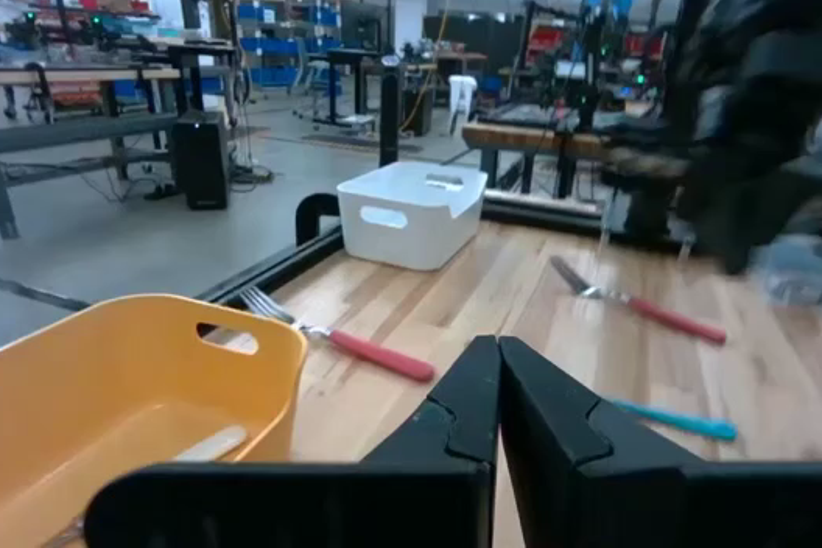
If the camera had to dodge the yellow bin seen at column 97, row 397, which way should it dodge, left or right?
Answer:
right
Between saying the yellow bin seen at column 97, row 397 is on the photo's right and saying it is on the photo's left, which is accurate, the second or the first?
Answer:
the second
